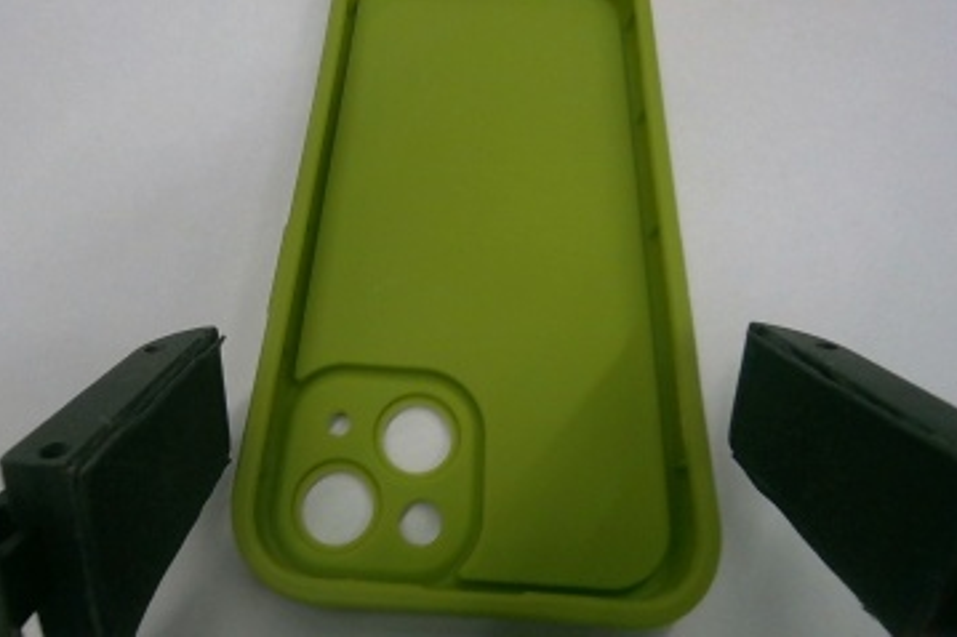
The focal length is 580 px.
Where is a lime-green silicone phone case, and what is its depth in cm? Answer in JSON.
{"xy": [478, 305], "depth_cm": 11.6}
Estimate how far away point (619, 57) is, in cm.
14.3
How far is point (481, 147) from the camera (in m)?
0.13
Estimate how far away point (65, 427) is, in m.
0.06
